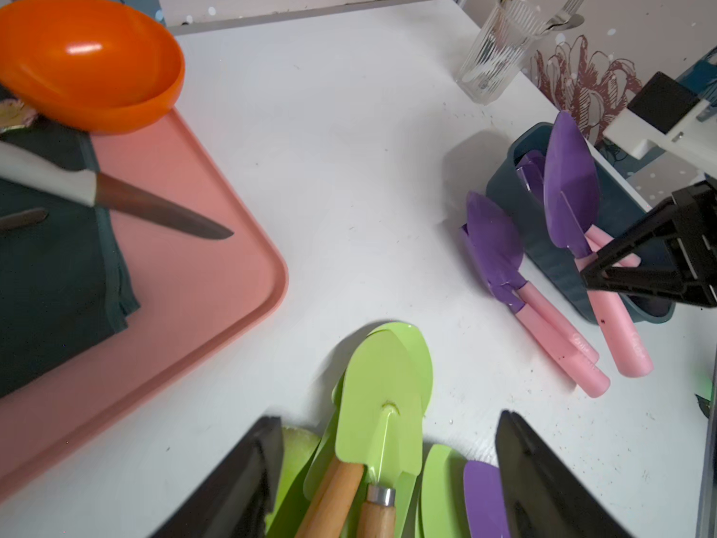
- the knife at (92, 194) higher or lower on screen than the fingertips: higher
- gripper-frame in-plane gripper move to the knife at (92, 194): left 21.6 centimetres; up 1.3 centimetres
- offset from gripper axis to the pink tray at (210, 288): left 13.7 centimetres; down 5.0 centimetres
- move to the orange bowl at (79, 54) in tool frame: left 24.6 centimetres; up 9.9 centimetres; forward 22.8 centimetres
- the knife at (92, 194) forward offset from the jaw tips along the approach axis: 16.1 centimetres
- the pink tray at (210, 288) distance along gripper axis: 14.3 centimetres
